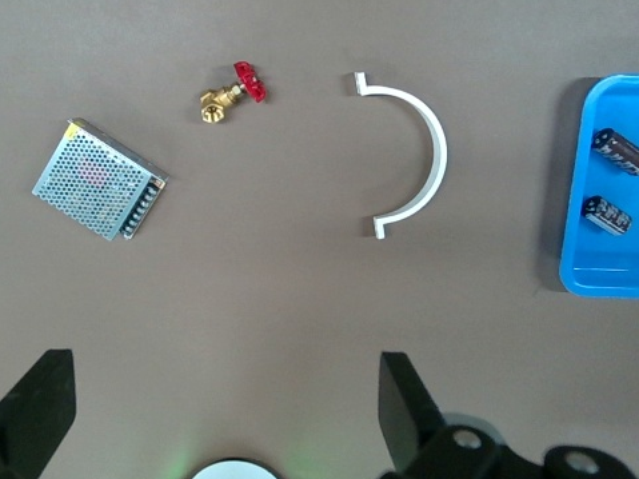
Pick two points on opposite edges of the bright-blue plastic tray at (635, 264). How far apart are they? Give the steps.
Physical span ≈ 26.5 cm
Opposite edges: (620, 75), (620, 296)
Span in the image = 296 - 75 = 221 px
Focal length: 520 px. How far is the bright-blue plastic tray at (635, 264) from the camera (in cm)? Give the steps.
Distance = focal length * physical span / span in the image = 520 * 26.5 / 221 = 62.4 cm
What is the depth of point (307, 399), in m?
0.690
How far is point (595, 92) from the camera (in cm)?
56.8
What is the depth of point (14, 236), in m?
0.652
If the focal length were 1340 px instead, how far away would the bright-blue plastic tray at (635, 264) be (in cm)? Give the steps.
Distance = focal length * physical span / span in the image = 1340 * 26.5 / 221 = 160.7 cm
